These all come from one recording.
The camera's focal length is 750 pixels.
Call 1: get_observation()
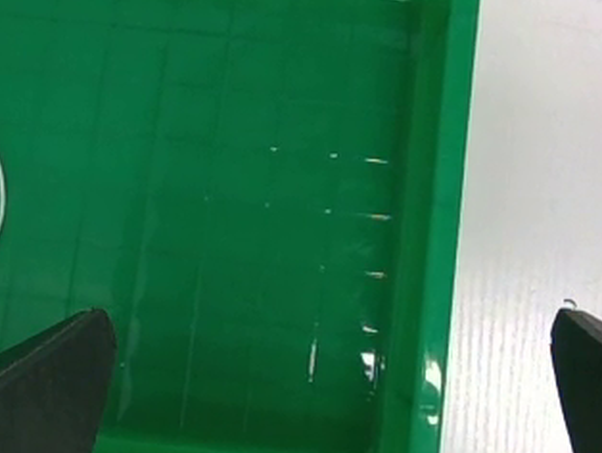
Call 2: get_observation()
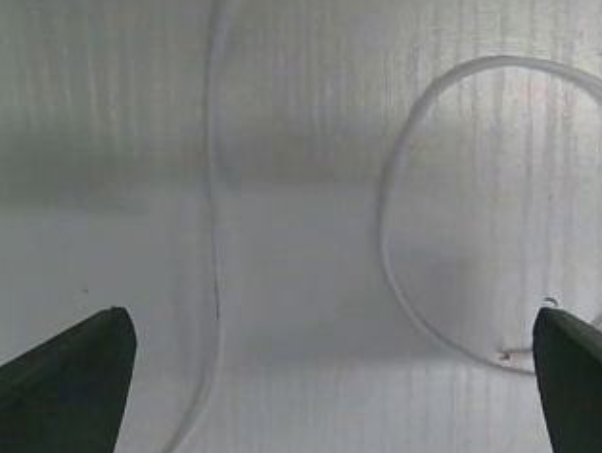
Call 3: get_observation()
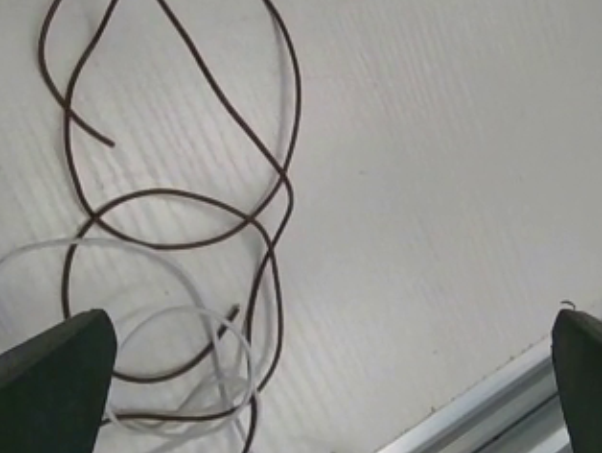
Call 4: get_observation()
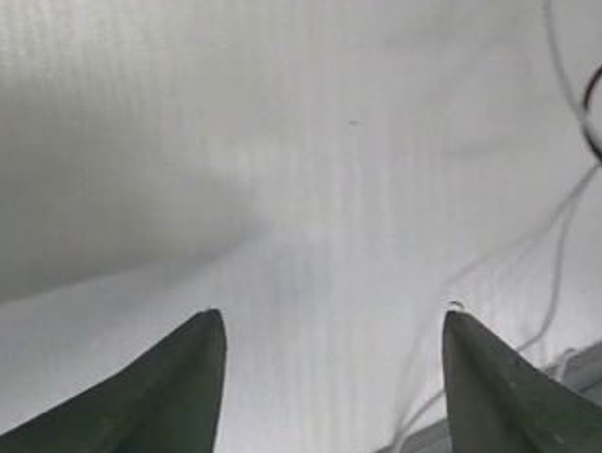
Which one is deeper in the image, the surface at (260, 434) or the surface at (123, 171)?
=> The surface at (260, 434).
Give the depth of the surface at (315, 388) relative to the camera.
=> About 7.7 inches.
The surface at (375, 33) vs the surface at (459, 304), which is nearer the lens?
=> The surface at (375, 33).
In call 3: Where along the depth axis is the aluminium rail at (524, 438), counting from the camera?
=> About 13.1 inches.
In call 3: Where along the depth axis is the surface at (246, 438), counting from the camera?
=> About 10.9 inches.
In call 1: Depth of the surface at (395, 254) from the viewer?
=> About 13.0 inches.
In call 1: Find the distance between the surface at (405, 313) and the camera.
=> About 11.7 inches.
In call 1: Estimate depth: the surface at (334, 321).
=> About 13.0 inches.
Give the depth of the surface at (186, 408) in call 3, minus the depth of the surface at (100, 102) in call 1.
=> -3.3 inches.
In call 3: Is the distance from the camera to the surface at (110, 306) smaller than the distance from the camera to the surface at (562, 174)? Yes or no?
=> Yes.
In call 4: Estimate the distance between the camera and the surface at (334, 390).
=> About 7.8 inches.
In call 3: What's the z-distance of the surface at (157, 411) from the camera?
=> About 10.4 inches.
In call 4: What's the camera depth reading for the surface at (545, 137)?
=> About 8.4 inches.
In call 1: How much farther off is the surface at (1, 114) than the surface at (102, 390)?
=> About 8.1 inches.
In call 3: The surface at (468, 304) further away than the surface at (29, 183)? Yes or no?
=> Yes.
